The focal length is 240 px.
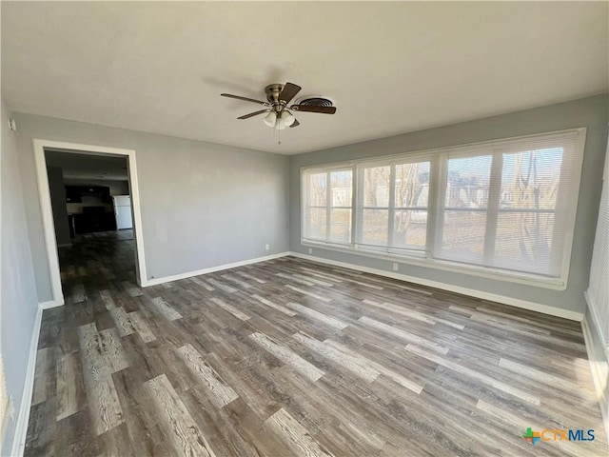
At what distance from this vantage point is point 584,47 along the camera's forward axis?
5.67 ft

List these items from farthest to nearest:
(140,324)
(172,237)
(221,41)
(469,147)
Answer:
(172,237), (469,147), (140,324), (221,41)

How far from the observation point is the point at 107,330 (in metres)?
2.63

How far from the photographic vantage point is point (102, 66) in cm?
193

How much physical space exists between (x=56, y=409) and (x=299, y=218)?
481 centimetres

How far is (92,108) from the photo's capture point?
2801mm

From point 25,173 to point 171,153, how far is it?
5.81 feet

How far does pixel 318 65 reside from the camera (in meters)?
1.95

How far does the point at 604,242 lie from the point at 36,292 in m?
6.24

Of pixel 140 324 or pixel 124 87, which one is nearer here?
pixel 124 87

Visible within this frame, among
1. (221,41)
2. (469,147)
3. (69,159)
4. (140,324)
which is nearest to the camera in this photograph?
(221,41)

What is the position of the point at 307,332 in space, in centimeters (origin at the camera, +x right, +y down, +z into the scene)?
(4, 113, 258)

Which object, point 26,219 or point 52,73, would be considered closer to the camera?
point 52,73

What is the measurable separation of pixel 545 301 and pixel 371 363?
8.37 feet

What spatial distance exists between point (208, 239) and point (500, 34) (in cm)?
475

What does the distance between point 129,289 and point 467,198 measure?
536 cm

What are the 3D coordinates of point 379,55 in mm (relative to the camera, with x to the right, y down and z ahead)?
(572, -1323, 1824)

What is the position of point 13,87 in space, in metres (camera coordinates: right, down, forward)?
(-2.73, -1.33, 2.23)

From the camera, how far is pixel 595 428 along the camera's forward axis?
1.49 metres

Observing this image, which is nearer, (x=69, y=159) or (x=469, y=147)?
(x=469, y=147)

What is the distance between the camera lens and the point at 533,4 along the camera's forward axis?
53.7 inches

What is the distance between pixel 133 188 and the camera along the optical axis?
12.4ft

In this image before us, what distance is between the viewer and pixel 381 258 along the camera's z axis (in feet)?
14.7
